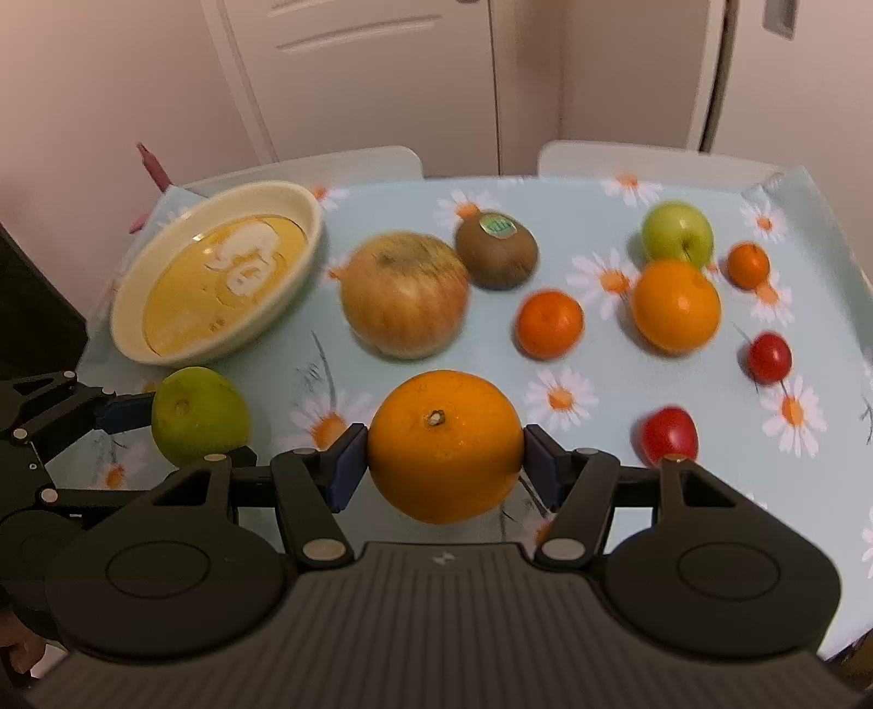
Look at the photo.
**If the image were spun a whole turn in its own plane, would the kiwi lie to the left or right of the green apple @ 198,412?**
right

**What sign is the green apple's horizontal offset from centre if leftward counts as positive, negative or positive?**
positive

**To make the big orange @ 443,442 as far from the camera as the tangerine @ 550,323, which way would the big orange @ 443,442 need to move, toward the camera or away from the camera?**
away from the camera

**In OpenGL-style texture coordinates with v = 0 at the bottom of the image, which has the greater v, the big orange @ 443,442 or the tangerine @ 550,323?**
the tangerine

